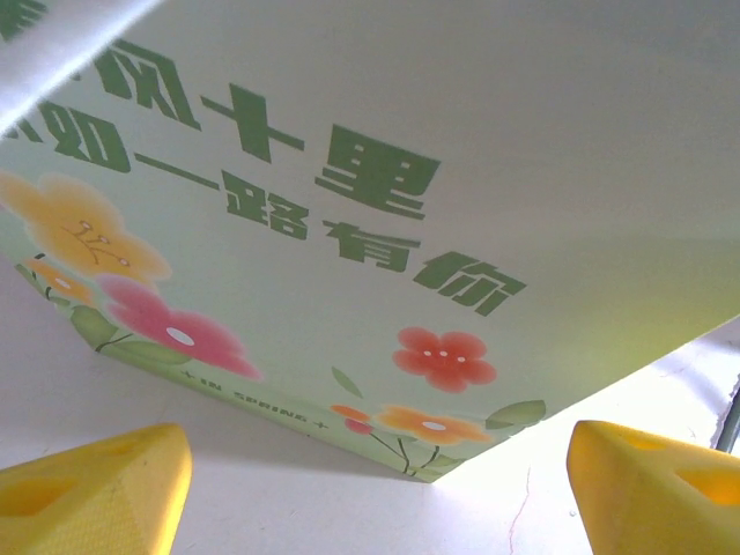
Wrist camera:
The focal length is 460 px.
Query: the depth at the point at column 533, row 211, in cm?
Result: I'd estimate 7.1cm.
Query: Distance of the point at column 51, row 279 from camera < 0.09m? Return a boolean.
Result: False
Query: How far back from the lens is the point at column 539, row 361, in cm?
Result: I'd estimate 10.9cm.
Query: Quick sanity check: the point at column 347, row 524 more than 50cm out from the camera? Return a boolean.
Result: False
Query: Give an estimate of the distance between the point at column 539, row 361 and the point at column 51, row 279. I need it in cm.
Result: Around 18.5cm.
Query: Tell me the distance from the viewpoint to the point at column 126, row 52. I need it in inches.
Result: I'd say 2.8in.
